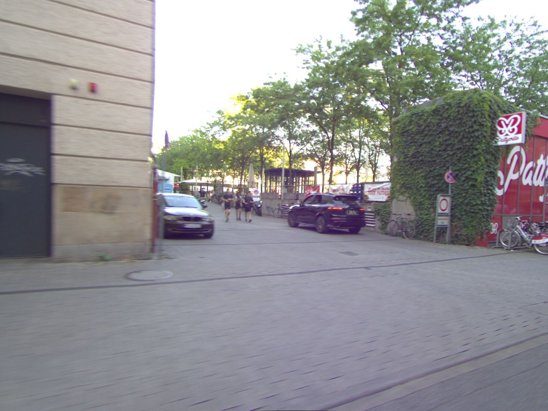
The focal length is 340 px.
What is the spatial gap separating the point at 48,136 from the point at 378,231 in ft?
41.8

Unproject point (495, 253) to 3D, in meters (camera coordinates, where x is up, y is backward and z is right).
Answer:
(-1.44, -9.97, 6.87)

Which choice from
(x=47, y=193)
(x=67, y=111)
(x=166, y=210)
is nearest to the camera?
(x=67, y=111)

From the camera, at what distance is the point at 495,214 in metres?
12.4

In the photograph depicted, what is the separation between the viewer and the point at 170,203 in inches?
541

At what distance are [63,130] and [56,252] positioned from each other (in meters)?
2.25

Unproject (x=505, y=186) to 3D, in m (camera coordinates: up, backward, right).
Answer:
(0.72, -12.54, 9.05)

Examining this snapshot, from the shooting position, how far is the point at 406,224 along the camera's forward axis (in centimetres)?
1401

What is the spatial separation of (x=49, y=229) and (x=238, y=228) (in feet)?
27.6

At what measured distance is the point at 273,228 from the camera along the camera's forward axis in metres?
15.1

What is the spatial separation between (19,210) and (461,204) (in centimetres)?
1267

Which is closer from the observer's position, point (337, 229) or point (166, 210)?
point (166, 210)

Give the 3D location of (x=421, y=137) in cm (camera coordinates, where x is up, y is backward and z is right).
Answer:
(265, -1329, 598)

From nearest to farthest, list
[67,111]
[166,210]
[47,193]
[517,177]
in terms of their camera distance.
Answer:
[67,111] < [47,193] < [166,210] < [517,177]

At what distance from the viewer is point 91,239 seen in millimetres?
6995

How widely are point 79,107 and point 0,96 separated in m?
1.50

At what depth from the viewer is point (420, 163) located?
13.3 m

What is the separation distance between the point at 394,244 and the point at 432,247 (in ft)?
4.09

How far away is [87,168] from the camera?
6.94m

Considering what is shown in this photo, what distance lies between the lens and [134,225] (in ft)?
23.9

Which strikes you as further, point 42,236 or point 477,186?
point 477,186

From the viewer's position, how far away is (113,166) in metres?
7.14

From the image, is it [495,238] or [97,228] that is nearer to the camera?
[97,228]
